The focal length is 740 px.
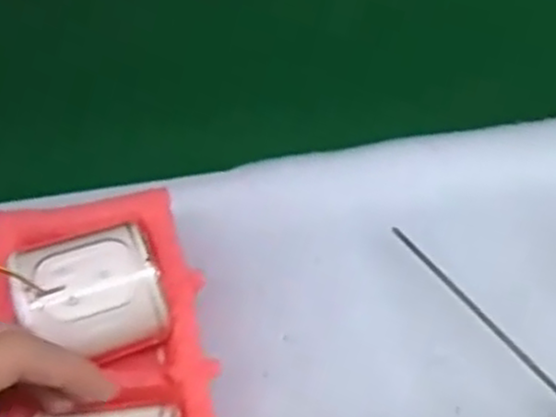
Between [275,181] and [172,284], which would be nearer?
[172,284]

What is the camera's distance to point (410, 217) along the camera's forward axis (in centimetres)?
40.5

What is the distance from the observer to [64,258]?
30.8cm

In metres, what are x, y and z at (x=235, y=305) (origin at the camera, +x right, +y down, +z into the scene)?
(-0.022, 0.050, 0.373)

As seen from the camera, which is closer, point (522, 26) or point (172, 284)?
point (172, 284)

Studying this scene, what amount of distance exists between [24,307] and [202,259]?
4.10 inches

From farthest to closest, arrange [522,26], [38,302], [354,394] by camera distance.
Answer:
[522,26] → [354,394] → [38,302]

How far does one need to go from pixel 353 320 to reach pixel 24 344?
180 millimetres

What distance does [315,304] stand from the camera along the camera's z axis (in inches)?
15.04

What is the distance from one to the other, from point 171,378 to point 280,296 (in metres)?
0.084

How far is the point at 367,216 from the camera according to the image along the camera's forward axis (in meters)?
0.404

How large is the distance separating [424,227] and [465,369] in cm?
8.0

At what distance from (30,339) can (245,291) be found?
0.141 m

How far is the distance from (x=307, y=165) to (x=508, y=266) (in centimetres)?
12.2

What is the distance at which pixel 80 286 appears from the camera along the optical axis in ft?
0.999

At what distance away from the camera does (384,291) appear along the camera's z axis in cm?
38.6

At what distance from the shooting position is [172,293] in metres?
0.327

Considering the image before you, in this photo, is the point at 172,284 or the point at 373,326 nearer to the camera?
the point at 172,284

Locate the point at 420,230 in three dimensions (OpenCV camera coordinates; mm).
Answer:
(77, 12, 401)

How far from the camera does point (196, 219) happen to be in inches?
15.21

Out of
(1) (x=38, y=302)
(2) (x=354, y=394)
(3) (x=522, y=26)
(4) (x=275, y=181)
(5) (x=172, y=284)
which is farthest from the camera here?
(3) (x=522, y=26)

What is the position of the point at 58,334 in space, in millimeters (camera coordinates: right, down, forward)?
(-91, 53, 302)

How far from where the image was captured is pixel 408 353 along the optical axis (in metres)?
0.371
